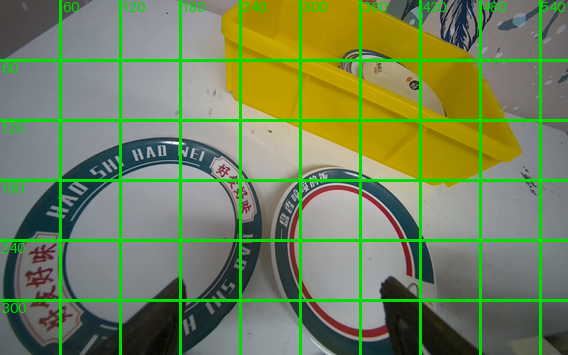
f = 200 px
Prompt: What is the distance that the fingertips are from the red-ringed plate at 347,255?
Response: Close to 142 mm.

